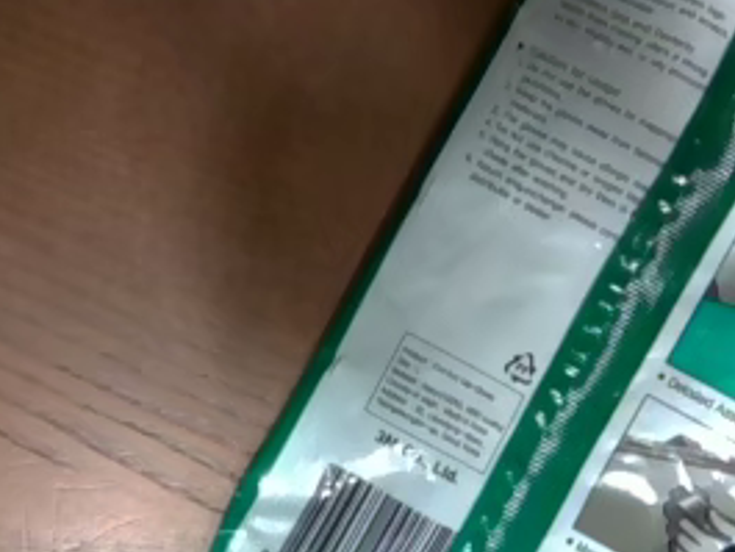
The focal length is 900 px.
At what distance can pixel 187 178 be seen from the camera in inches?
9.12

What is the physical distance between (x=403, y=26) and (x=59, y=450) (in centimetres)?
14.2

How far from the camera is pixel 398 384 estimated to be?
0.740ft

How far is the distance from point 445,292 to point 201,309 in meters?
0.063

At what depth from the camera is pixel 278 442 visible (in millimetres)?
226

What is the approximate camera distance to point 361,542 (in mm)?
223

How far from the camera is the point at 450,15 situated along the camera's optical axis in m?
0.239

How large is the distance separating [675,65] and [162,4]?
0.429ft

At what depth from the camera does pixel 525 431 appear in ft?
0.738

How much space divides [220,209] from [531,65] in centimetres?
8.7

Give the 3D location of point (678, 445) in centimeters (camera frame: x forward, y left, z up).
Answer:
(22.5, -7.6, -4.2)

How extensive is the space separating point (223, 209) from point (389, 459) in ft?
0.250

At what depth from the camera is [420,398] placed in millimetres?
225

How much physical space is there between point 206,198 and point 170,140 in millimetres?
18

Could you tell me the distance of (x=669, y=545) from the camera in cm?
22.6

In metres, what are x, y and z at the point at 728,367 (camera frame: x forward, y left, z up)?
(0.225, -0.088, -0.023)

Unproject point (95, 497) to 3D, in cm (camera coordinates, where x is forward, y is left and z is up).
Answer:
(22.9, 7.0, -5.7)

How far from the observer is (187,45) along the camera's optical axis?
0.232m
